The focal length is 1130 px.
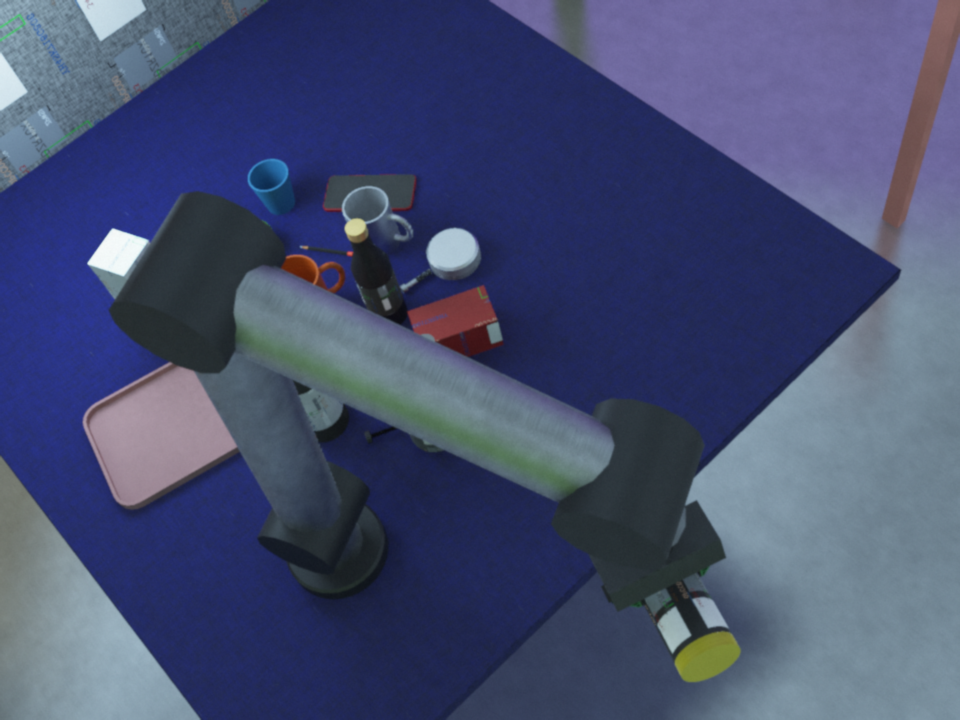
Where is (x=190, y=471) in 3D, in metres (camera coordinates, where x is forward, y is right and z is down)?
(1.703, -0.437, 0.168)

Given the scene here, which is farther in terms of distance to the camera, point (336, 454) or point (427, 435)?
point (336, 454)

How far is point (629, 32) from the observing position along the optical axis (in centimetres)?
330.2

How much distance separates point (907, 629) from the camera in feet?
7.65

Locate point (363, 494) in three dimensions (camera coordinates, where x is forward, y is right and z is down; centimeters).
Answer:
(150.1, -15.5, 17.9)

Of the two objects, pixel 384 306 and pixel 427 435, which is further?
pixel 384 306

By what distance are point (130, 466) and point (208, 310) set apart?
883 mm

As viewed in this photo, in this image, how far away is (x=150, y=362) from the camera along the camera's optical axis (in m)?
1.83

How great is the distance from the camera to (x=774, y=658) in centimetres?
234.1

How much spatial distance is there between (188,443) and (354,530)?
359 mm

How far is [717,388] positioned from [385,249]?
1.925ft

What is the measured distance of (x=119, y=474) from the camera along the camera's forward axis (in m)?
1.73

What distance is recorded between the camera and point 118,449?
175.6cm

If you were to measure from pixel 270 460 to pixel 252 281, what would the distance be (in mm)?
326

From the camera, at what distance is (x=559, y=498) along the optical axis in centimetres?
101.6

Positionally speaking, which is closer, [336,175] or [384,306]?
[384,306]

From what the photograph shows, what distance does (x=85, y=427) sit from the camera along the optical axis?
1770 mm

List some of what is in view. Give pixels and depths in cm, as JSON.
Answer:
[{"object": "phone", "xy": [390, 184], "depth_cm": 194.1}, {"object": "can", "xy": [453, 254], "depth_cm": 181.2}]
